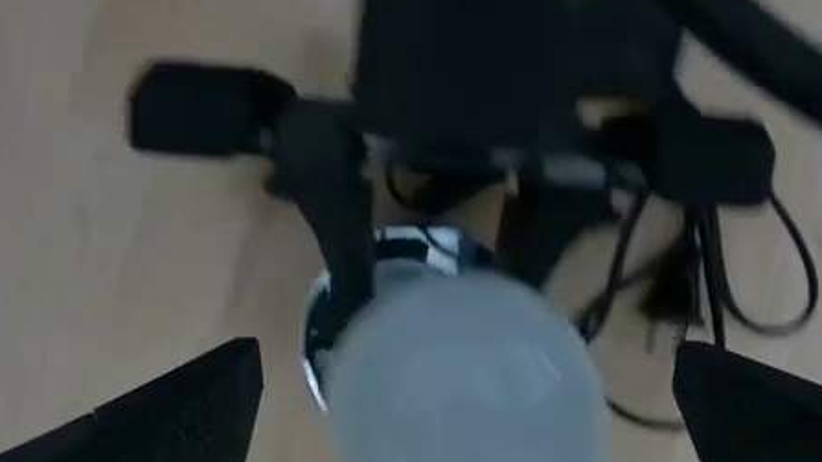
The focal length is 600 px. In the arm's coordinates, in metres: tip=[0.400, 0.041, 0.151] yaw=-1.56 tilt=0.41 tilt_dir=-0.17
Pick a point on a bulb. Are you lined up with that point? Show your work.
Bulb: at (460, 422)
Where the gripper would land: (454, 350)
Gap right in the picture ≈ 0.002 m
Gap up in the picture ≈ -0.015 m
Picture right, in the arm's axes = (cos(yaw), sin(yaw)) = (cos(-1.56), sin(-1.56)) = (0.011, -1.000)
Picture up, in the arm's axes = (-sin(yaw), cos(yaw)) = (1.000, 0.011)
Move = gap right × picture right + gap up × picture up = 0.002 × (0.011, -1.000) + (-0.015) × (1.000, 0.011) = (-0.015, -0.002) m
Target = tip + move = (0.400, 0.041) + (-0.015, -0.002) = (0.385, 0.039) m
Distance to move = √((-0.015)² + (-0.002)²) = 0.015 m
Lined up (within 0.02 m)? 0.015 < 0.02, so yes
